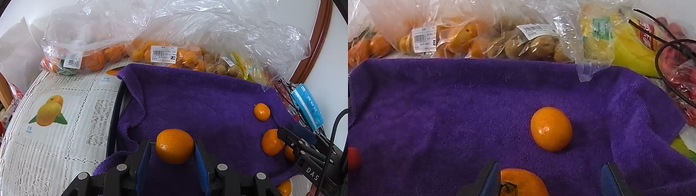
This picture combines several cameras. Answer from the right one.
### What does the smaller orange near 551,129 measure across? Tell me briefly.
To grasp the smaller orange near 551,129, the gripper must open about 33 millimetres.

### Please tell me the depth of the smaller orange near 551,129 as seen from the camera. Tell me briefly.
The camera sees the smaller orange near 551,129 at a depth of 175 millimetres.

